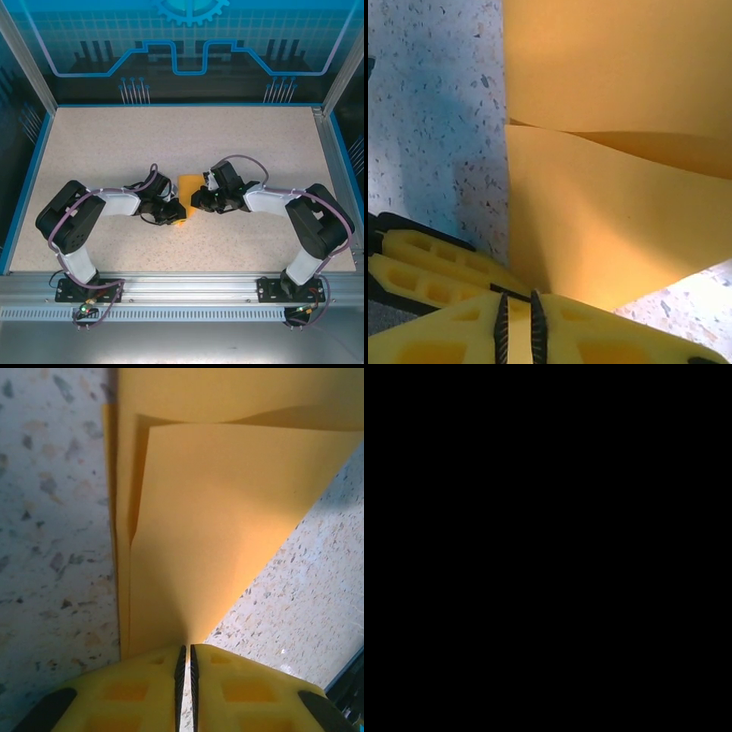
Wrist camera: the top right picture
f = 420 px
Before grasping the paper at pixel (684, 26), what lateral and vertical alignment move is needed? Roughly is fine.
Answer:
Right: 4 centimeters, up: 6 centimeters.
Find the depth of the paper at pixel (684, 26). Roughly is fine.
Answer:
10 centimeters.
